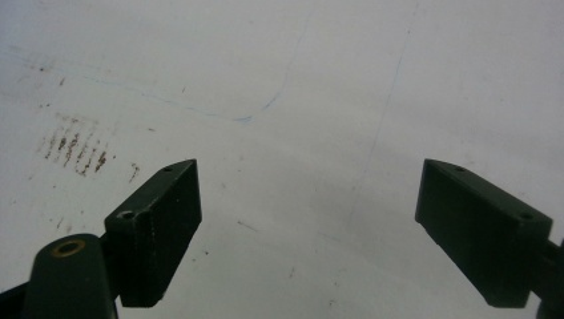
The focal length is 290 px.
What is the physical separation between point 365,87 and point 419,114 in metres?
0.04

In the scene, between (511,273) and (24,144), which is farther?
(24,144)

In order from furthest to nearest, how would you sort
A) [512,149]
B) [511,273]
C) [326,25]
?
[326,25] → [512,149] → [511,273]

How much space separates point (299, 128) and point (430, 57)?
3.78 inches

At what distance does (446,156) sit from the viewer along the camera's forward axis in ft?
0.56

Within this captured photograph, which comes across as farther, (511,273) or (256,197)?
(256,197)

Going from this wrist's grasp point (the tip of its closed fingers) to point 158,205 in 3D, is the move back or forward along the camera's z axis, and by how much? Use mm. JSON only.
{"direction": "back", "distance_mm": 40}

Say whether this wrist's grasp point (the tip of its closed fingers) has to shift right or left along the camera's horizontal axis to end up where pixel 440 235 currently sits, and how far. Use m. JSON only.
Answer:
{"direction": "right", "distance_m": 0.041}

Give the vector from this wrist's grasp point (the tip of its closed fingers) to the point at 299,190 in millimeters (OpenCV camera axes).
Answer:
(3, 13, 71)

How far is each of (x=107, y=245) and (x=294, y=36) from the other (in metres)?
0.19

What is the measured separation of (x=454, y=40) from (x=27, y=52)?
0.37m

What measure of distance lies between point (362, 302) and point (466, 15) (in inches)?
7.57

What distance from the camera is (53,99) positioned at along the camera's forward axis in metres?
0.25

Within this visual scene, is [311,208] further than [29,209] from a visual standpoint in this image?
No

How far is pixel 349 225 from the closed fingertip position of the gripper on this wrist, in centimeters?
7.4

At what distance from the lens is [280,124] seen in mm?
198

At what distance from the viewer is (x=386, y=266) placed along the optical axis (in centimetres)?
16.1

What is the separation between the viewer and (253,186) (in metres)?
0.19

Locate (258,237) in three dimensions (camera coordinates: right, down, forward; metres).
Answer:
(-0.014, 0.049, 0.181)

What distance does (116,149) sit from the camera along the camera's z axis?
223 millimetres

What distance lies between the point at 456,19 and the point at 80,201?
0.30 m

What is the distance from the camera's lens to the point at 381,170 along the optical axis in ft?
0.57

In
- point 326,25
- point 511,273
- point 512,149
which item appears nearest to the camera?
point 511,273

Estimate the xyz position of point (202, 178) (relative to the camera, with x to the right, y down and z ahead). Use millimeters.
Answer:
(-54, 14, 200)

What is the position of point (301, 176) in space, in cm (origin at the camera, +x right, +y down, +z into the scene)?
(1.3, 1.1, 18.6)

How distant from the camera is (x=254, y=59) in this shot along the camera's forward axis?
0.22m

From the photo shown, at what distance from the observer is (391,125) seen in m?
0.18
